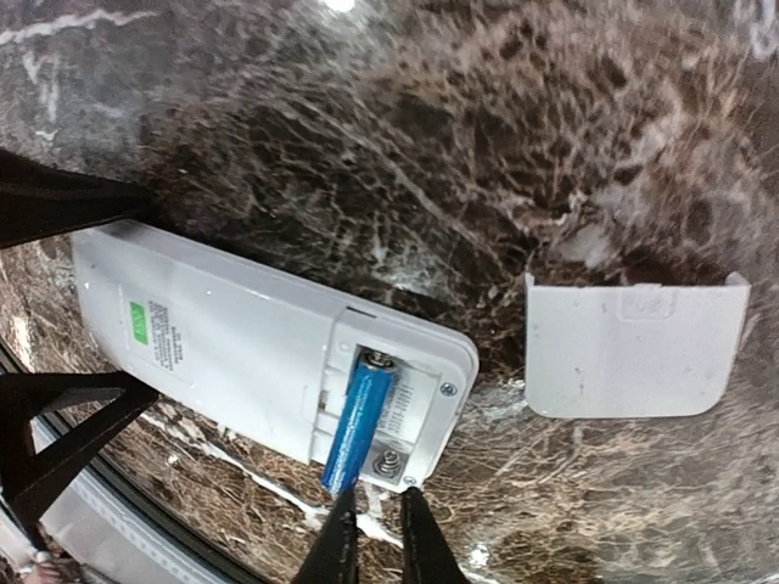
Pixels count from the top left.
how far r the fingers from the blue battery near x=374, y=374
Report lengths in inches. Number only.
1.3
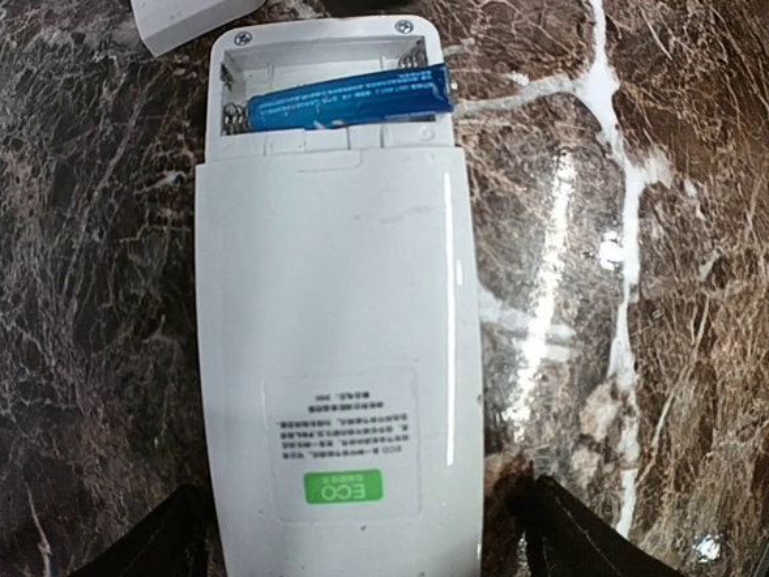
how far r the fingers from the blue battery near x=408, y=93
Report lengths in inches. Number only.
3.5
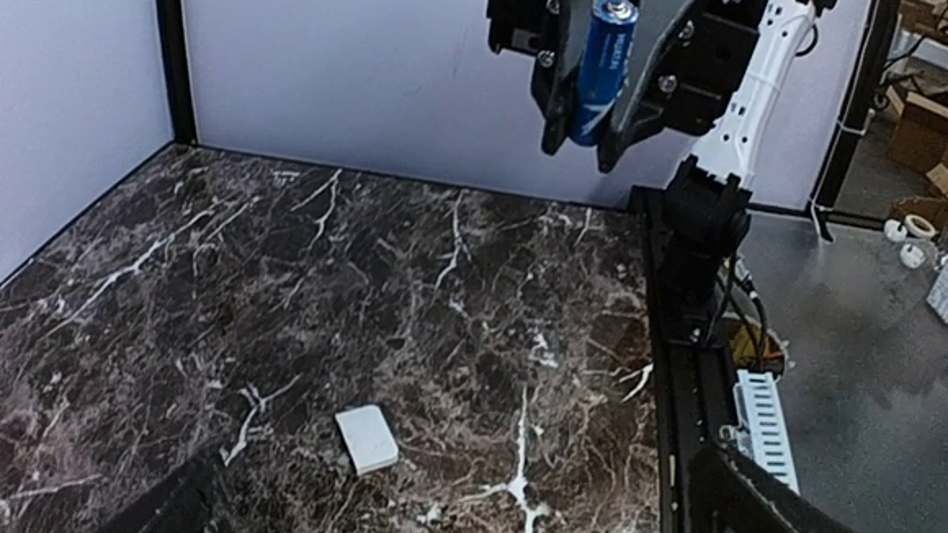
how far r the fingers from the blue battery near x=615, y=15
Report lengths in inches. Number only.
3.9
